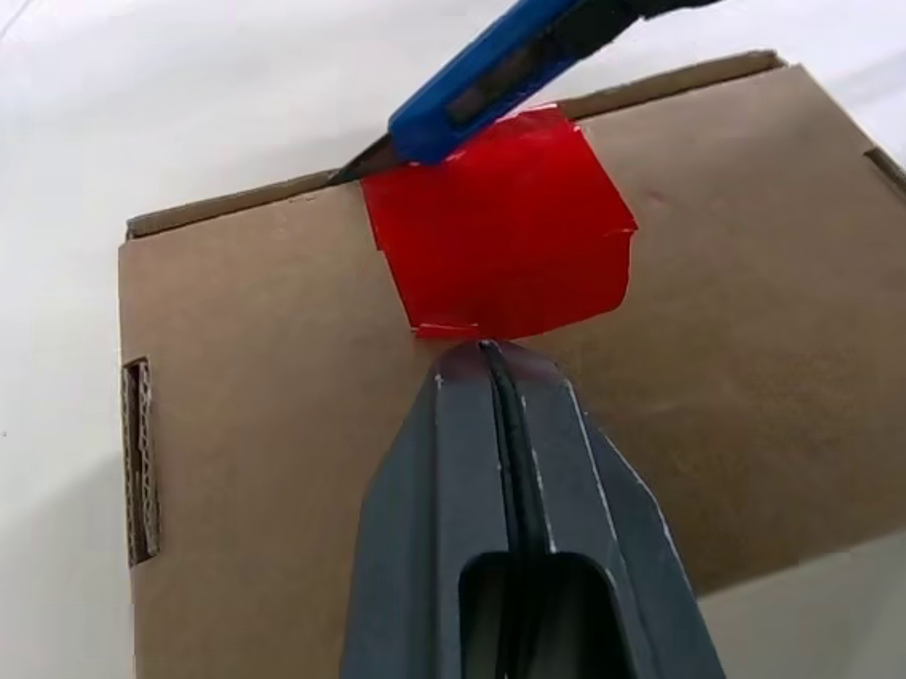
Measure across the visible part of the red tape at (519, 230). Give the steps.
True span ≈ 4.7 cm
Edges: (396, 283), (615, 189)
Span in the image = √((615 - 396)² + (283 - 189)²) = 238 px
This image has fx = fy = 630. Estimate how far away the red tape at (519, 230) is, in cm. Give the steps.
Distance from the camera = focal length · true span / span in the image = 630 · 4.7 / 238 = 12.4 cm
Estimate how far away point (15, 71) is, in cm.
26.6
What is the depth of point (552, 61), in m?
0.108
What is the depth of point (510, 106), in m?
0.115
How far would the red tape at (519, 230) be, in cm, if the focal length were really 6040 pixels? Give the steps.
Distance from the camera = focal length · true span / span in the image = 6040 · 4.7 / 238 = 119.3 cm
